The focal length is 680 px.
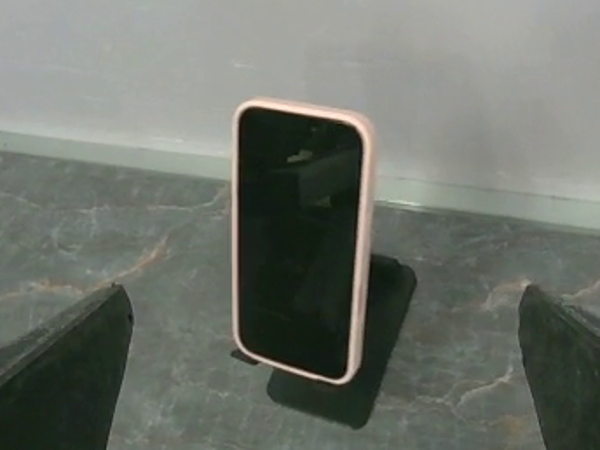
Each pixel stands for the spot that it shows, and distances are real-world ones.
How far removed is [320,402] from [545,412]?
0.318 m

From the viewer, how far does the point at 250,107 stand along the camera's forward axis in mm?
338

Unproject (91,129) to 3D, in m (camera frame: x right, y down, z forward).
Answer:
(-0.189, -0.087, 0.628)

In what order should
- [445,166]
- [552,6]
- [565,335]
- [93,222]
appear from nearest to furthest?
[565,335] < [552,6] < [445,166] < [93,222]

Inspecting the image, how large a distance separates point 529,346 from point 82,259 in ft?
1.570

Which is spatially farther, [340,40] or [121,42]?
[121,42]

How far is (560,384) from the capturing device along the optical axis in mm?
122

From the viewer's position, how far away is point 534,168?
1.528ft

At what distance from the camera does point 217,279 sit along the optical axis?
516 millimetres

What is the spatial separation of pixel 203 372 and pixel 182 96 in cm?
21.1

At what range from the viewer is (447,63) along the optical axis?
1.341 feet

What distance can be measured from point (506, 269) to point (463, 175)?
8.3 cm

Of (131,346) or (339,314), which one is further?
(131,346)

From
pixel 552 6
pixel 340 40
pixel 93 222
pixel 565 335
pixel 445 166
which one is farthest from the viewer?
pixel 93 222

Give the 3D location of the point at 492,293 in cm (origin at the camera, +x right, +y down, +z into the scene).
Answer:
(12.8, 4.6, 44.8)

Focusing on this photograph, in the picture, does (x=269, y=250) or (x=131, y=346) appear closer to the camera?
(x=269, y=250)

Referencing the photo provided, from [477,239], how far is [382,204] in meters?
0.076

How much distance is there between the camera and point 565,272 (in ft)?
1.445

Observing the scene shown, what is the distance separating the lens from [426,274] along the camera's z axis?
0.469 metres

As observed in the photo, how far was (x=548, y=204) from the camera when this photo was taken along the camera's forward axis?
479 millimetres

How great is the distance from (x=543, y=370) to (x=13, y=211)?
57.1 cm

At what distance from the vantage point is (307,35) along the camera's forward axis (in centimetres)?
42.9

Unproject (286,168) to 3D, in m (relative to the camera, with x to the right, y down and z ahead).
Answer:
(-0.006, -0.028, 0.340)
